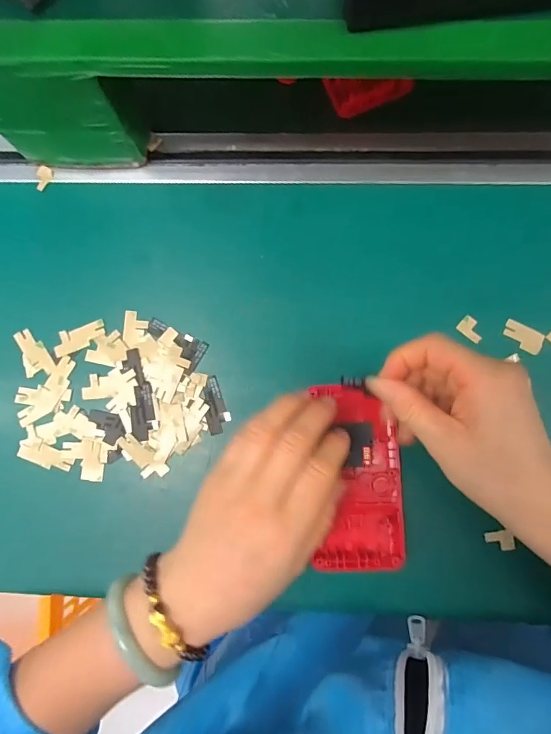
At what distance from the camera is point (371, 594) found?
0.315m

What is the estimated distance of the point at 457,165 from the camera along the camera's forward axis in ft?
1.043

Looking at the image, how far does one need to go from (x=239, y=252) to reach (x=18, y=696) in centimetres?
49.5

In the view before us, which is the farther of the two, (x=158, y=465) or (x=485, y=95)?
(x=485, y=95)

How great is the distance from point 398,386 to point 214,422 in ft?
0.438

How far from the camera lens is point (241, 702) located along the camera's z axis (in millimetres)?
262

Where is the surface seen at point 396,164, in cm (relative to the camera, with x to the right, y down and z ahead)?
(9.1, -15.2, 32.7)

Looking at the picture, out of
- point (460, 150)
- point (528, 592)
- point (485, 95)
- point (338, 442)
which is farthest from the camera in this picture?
point (485, 95)

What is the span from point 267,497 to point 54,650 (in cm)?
18.1

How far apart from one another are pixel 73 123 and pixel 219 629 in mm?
319

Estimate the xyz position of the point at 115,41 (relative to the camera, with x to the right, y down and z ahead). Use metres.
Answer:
(-0.084, -0.170, 0.228)

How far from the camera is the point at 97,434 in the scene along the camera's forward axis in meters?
0.314

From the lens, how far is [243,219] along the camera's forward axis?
573mm

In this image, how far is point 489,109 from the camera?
40.9cm

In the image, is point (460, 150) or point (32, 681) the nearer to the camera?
point (32, 681)

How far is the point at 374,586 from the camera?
1.035ft

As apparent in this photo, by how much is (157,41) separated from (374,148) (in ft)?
0.543

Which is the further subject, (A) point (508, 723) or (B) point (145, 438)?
(B) point (145, 438)

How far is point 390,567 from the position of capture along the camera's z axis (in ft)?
0.927

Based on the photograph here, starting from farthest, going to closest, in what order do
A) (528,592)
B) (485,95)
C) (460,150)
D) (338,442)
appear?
(485,95) > (460,150) > (528,592) > (338,442)

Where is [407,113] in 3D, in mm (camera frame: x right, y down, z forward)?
(132, -252, 434)

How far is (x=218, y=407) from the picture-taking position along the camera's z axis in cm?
31.2

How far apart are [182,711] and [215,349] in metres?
0.448
